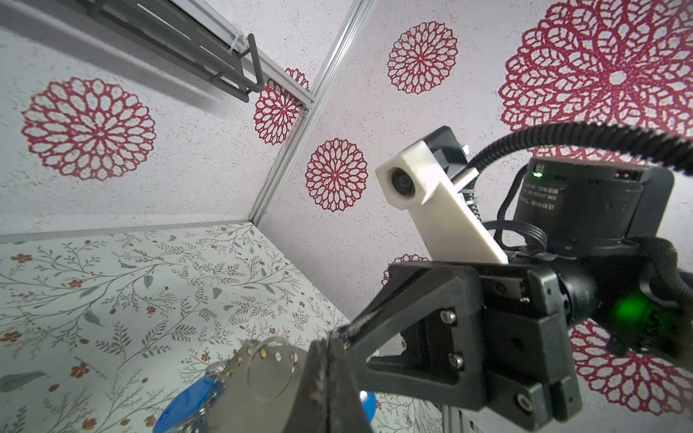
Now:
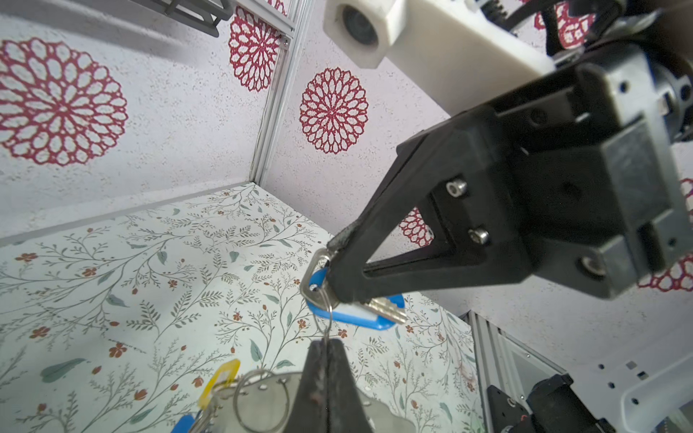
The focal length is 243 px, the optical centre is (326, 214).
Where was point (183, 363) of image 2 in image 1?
[141, 397]
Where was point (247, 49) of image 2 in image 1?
[270, 110]
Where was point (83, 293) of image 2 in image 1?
[63, 304]
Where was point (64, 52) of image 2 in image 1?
[118, 92]
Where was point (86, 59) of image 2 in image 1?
[133, 99]
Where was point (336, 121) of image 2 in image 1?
[338, 183]
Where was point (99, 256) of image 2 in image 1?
[89, 269]
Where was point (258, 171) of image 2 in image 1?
[257, 213]
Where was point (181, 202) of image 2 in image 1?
[179, 230]
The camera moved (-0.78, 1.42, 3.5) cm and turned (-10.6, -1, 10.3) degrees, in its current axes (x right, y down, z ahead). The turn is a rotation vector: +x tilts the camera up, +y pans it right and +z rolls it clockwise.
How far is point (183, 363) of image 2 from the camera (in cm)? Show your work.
Match in image 1: (141, 397)
Lens distortion: small, but non-square pixels can throw off triangulation
Estimated depth ≈ 30.3 cm
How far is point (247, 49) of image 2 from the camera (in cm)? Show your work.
Match in image 1: (270, 110)
Lens distortion: small, but non-square pixels can throw off triangulation
Estimated depth ≈ 58.1 cm
